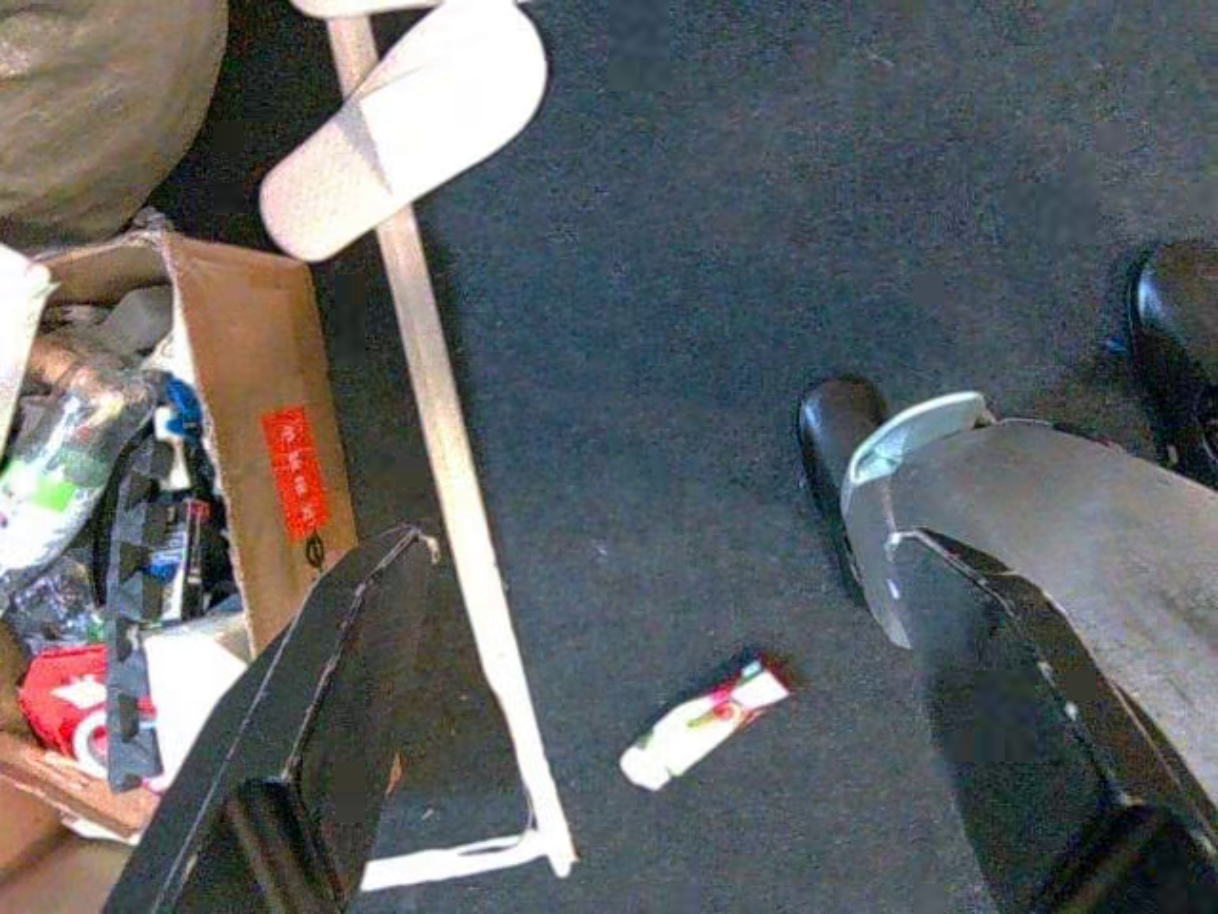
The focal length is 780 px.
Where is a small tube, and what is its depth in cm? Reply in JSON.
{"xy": [705, 722], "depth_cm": 63.1}
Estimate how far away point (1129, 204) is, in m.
0.565
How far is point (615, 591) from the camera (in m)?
0.647
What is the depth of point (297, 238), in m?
0.639
